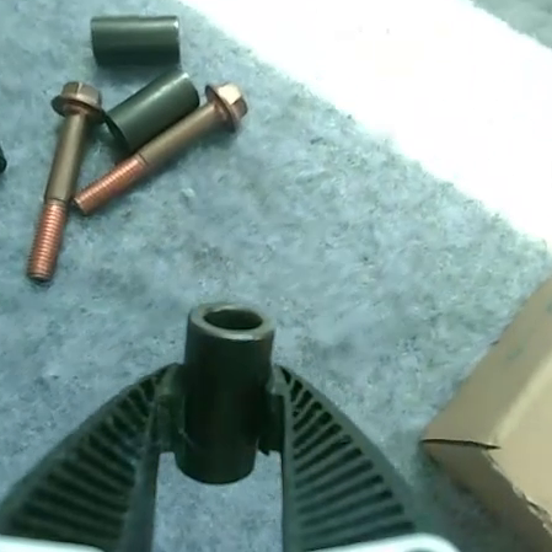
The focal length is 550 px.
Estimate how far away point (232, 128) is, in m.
0.224
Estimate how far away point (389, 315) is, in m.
0.209
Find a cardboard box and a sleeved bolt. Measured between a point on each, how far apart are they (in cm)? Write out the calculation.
Cardboard box: at (528, 473), depth ≈ 19.6 cm
Sleeved bolt: at (225, 110), depth ≈ 21.2 cm
Offset across the image ≈ 17.1 cm
Depth offset = 21.2 − 19.6 = 1.6 cm
Distance = √(offset across the image² + depth offset²) = √(17.1² + 1.6²) = 17.2 cm
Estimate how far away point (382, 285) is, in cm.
21.2
